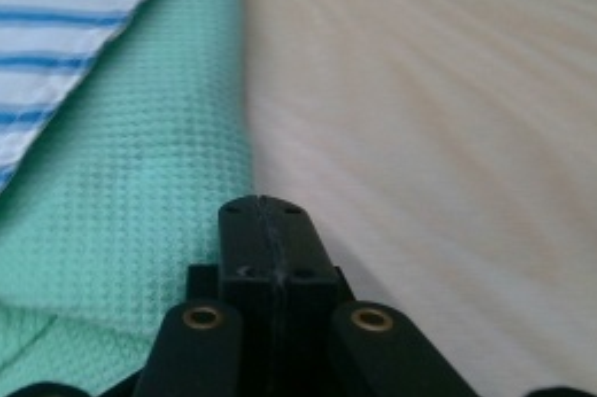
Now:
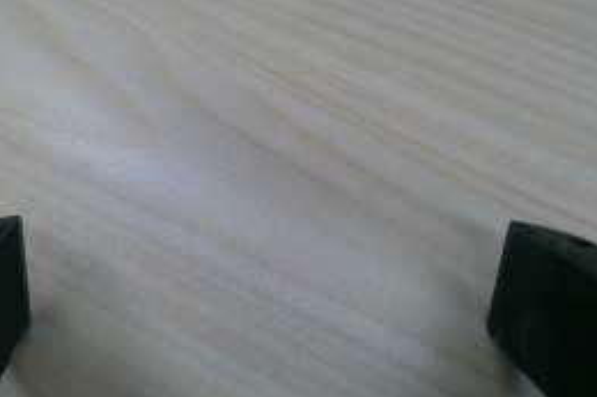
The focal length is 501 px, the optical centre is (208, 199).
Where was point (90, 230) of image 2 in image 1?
[470, 359]
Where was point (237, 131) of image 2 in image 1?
out of view
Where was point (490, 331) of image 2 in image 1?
out of view
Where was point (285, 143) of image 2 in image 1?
out of view
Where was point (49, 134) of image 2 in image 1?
[428, 234]
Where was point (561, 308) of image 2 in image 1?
on the gripper
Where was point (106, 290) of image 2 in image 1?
out of view
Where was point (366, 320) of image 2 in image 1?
out of view
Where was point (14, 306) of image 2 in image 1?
on the gripper
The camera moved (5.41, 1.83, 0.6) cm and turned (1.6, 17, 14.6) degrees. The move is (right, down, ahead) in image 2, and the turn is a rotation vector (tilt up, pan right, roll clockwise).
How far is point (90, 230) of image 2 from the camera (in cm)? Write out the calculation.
In image 1: (470, 359)
Lens distortion: small
Without the rotation = (470, 359) rotated by (-1.6, -17, -14.6) degrees = (333, 310)
Shift in x = 333 - 90 = 243 px
Pixels from centre = 333 - 208 = 125 px
Depth = (focal length * move right - pixels from centre * move ahead) / shift = (501 * 5.41 - 125 * 0.6) / 243 = (2710.41 - 75) / 243 = 2635.41 / 243 = 10.8 cm
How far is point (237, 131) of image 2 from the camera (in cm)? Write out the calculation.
In image 1: out of view, so can't triangulate
Estimated depth ≈ 11.9 cm
